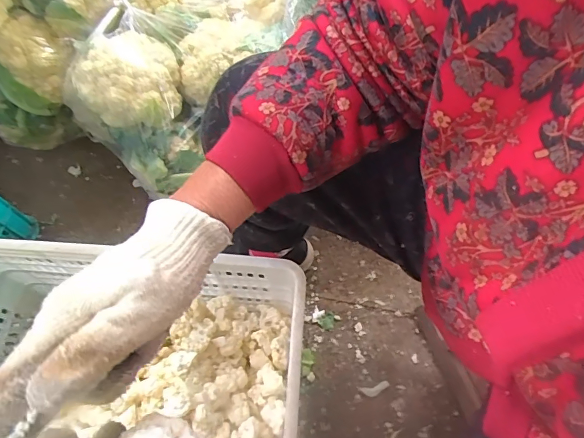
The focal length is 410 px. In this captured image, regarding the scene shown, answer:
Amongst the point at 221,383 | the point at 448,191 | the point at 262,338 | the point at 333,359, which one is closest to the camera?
the point at 448,191

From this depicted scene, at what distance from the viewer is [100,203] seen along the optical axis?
91.3cm

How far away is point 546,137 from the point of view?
17.7cm

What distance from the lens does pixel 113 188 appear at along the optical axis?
3.025 feet

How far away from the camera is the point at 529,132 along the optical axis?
0.186 metres

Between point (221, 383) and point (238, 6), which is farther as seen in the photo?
point (238, 6)

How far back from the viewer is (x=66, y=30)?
77.6 centimetres

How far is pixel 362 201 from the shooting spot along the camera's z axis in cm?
41.3

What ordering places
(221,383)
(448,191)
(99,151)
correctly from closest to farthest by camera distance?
1. (448,191)
2. (221,383)
3. (99,151)

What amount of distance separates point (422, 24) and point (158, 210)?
205mm

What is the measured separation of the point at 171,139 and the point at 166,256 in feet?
1.649

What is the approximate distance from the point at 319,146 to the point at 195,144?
476 mm

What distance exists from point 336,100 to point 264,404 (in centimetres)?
50.6

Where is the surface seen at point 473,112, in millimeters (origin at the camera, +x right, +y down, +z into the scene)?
(94, -55, 214)

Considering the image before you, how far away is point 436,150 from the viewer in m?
0.246

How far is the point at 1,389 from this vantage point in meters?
0.222

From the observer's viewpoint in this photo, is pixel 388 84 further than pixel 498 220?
Yes

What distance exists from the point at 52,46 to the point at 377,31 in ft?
2.444

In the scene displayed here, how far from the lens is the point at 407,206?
1.348 ft

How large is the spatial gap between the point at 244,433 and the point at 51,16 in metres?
0.798

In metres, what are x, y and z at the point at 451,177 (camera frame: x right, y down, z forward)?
(0.093, -0.024, 0.241)

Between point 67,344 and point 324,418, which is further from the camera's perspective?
point 324,418

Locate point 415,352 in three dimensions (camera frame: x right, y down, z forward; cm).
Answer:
(22.9, 24.7, 76.7)
